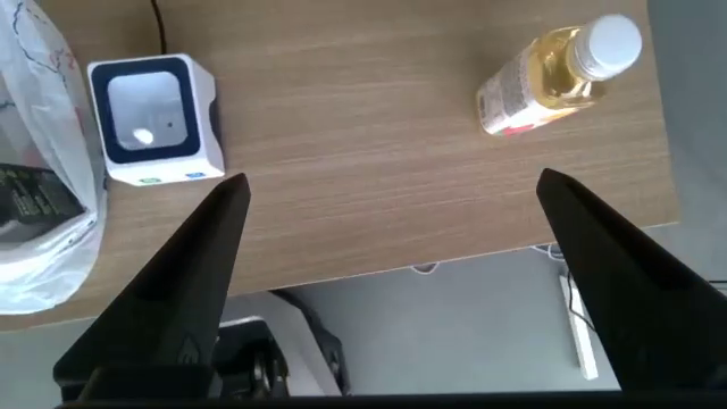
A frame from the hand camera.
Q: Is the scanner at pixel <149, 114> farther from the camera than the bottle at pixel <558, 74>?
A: yes
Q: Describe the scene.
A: A wood-grain table holds a white plastic bag, a white box-shaped device with a dark-framed window, and a bottle of yellowish liquid lying on its side or tilted in view. Two black gripper fingers reach in from the bottom corners. Below the table edge is a grey floor with some cables and a white strip-shaped object.
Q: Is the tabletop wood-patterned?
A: Yes, it has wood grain.
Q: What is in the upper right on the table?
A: It is a clear bottle of yellowish liquid with a white cap.
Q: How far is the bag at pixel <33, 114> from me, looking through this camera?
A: 0.319 metres
